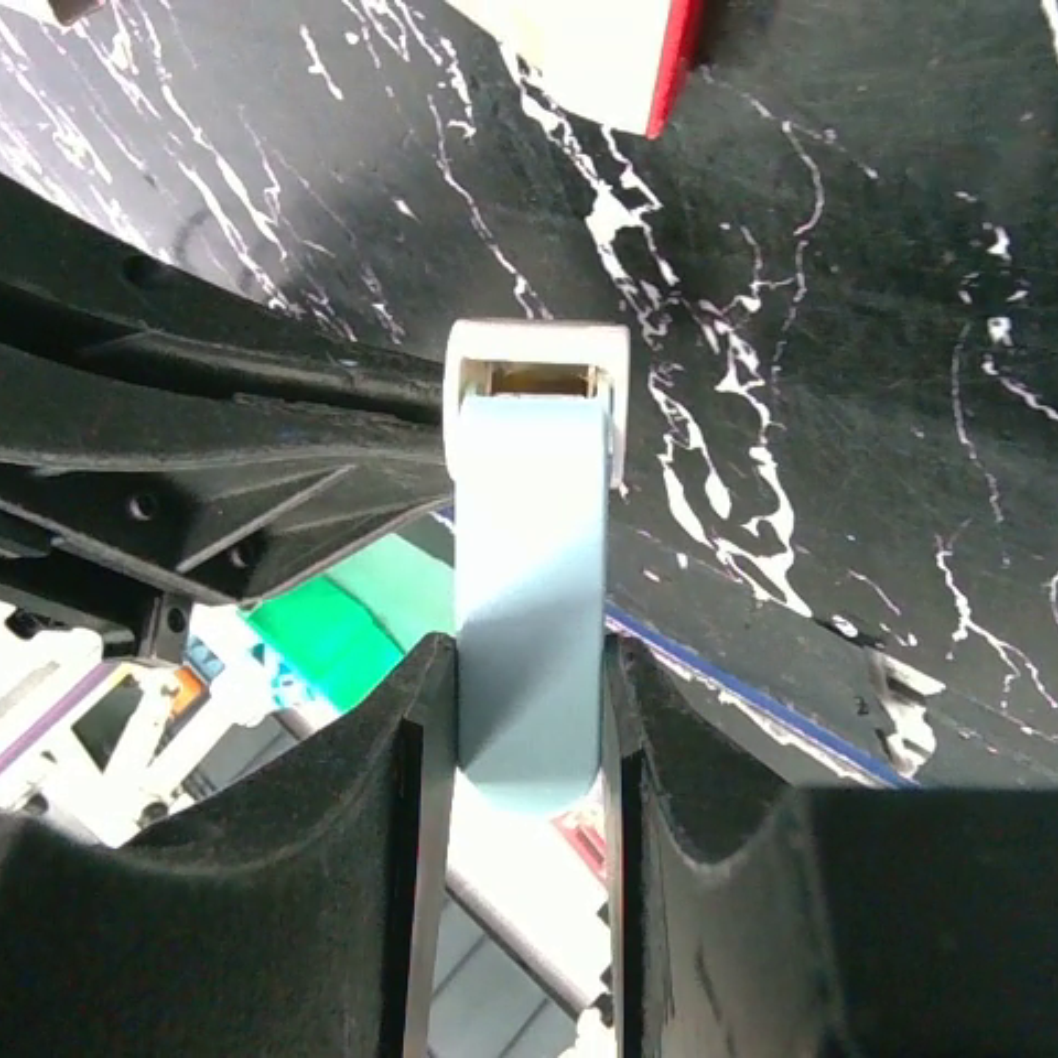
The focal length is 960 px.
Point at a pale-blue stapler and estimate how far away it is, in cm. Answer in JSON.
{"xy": [534, 554], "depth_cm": 12.5}
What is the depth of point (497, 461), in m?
0.12
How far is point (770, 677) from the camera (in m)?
0.28
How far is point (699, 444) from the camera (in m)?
0.21
